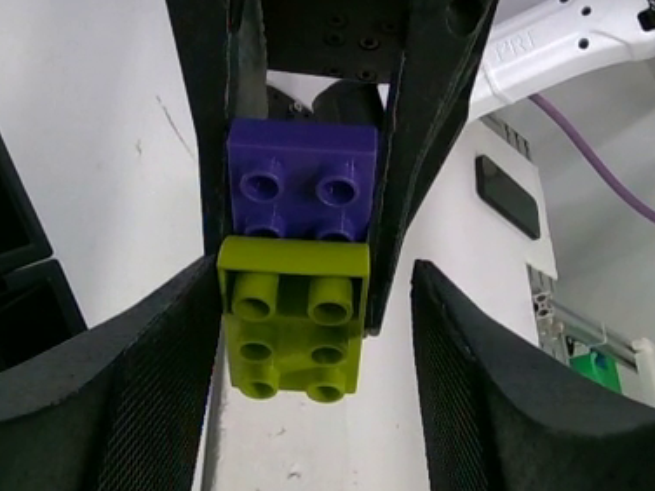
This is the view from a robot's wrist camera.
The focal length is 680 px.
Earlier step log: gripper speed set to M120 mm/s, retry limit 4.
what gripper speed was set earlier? The gripper speed was set to M120 mm/s.
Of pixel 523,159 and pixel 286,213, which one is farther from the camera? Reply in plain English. That would be pixel 523,159.
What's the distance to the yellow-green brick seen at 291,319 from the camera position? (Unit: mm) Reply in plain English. 146 millimeters or so.
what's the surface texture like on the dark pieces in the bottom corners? They have a fine, mesh-like ribbed texture.
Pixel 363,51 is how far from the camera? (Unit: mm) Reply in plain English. Its depth is about 189 millimeters.
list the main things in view purple-blue brick, yellow-green brick, black gripper parts, white arm, purple cable, dark flat rectangular object, black bins
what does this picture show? A black gripper holds a purple-blue toy brick with a yellow-green one next to it, above a white surface with a white robot arm in the background.
